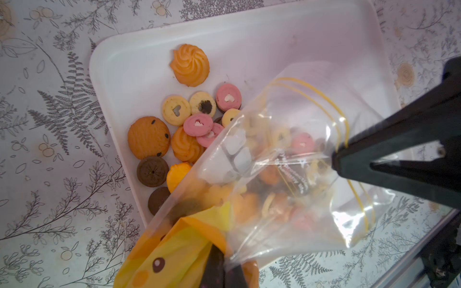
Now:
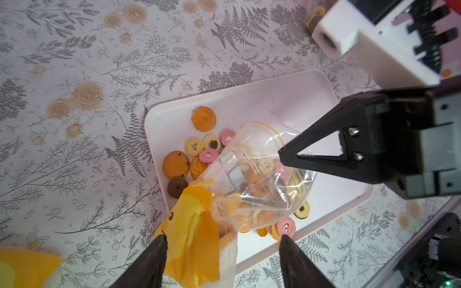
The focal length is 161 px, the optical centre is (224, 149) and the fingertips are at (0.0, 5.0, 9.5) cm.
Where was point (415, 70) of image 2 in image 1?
out of view
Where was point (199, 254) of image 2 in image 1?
out of view
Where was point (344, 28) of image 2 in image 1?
out of view
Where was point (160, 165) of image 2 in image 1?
[123, 139]
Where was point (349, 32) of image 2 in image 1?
out of view
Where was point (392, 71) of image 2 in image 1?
out of view
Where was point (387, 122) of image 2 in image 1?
out of view
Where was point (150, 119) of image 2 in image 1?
[101, 64]
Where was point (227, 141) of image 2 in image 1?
[227, 103]
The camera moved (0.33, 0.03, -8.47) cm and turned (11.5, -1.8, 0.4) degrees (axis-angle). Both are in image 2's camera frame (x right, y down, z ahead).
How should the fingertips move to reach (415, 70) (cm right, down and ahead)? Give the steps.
In image 1: out of view, so can't triangulate
Estimated depth ≈ 9.4 cm
Right of the camera ≈ 11.1 cm
Down from the camera ≈ -4.3 cm
From the fingertips = (right, down, depth) - fingertips = (11.1, -4.3, 9.4) - (0.0, 5.0, 9.5) = (11.1, -9.3, -0.1) cm
Is that point where the fingertips would close? no
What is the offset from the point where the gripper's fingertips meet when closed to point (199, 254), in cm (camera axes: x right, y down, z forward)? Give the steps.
In image 1: out of view, so can't triangulate
Estimated depth ≈ 13.6 cm
Right of the camera ≈ -2.2 cm
Down from the camera ≈ 8.3 cm
From the fingertips = (right, down, depth) - fingertips = (-2.2, 8.3, 13.6) - (0.0, 5.0, 9.5) = (-2.2, 3.3, 4.1) cm
Is that point where the fingertips would close? no
